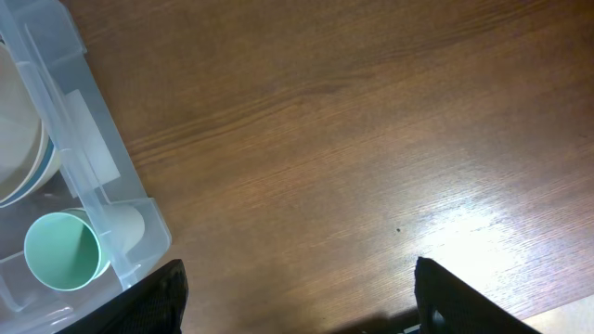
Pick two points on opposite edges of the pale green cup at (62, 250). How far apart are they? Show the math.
Actual span ≈ 7.5 cm
Endpoints: (44, 215), (81, 287)
Span in the image = √((81 − 44)² + (287 − 215)²) = 81 px
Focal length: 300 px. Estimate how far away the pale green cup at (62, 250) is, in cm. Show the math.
Distance = focal length × actual span / span in the image = 300 × 7.5 / 81 = 27.8 cm
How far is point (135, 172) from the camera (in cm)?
39.6
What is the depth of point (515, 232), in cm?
39.6
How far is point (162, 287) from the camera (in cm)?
7.9
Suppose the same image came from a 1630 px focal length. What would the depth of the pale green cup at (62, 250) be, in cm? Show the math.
Distance = focal length × actual span / span in the image = 1630 × 7.5 / 81 = 150.9 cm
